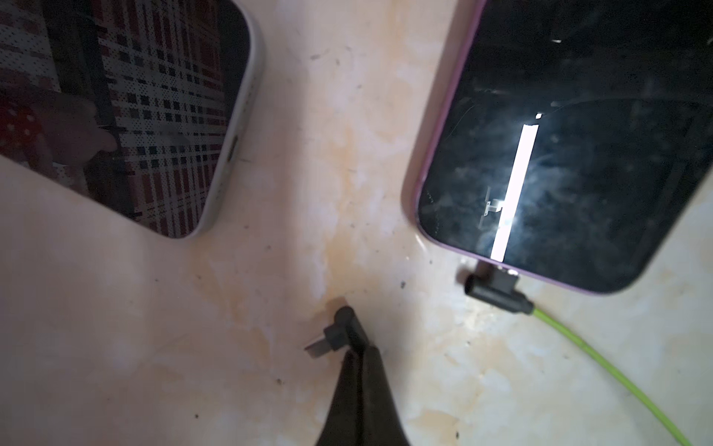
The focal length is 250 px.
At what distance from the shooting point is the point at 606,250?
73 millimetres

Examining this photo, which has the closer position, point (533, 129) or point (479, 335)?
point (533, 129)

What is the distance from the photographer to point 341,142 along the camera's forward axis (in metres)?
0.08

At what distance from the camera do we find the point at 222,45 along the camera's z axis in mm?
66

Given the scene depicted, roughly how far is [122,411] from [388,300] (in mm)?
130

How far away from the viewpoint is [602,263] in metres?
0.07

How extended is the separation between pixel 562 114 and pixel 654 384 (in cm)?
10.2

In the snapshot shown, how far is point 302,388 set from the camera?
102 mm

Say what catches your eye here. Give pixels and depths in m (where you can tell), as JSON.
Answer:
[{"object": "purple-edged phone", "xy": [578, 155], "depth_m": 0.067}, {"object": "yellow-green cable", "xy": [602, 362]}, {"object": "pale-edged phone", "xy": [134, 115], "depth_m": 0.073}, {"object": "black angled plug", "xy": [497, 288], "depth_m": 0.080}]

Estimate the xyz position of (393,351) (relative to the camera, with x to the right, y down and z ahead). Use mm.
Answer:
(12, 47, 95)

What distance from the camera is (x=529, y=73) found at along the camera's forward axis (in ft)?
0.21

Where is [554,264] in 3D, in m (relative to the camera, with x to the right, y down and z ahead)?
(0.058, 0.012, 0.075)

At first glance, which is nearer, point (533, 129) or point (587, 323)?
point (533, 129)

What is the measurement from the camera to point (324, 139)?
0.08 metres

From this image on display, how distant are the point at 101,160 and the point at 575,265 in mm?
146

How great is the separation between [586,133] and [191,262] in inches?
5.04

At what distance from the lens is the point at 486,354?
93 mm
